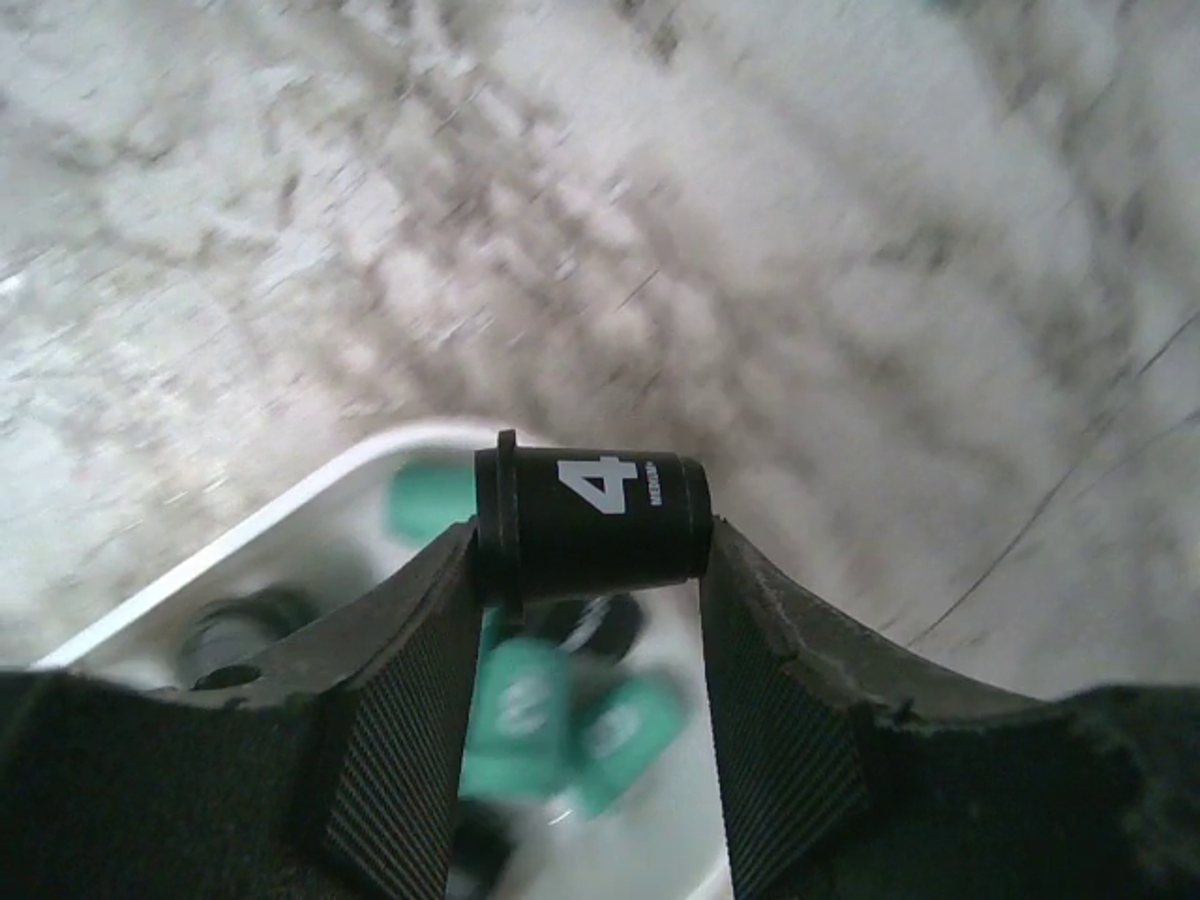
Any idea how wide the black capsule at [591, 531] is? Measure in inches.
1.1 in
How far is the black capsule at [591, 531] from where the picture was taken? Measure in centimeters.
14.1 cm
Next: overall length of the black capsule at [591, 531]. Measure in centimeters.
4.7 cm
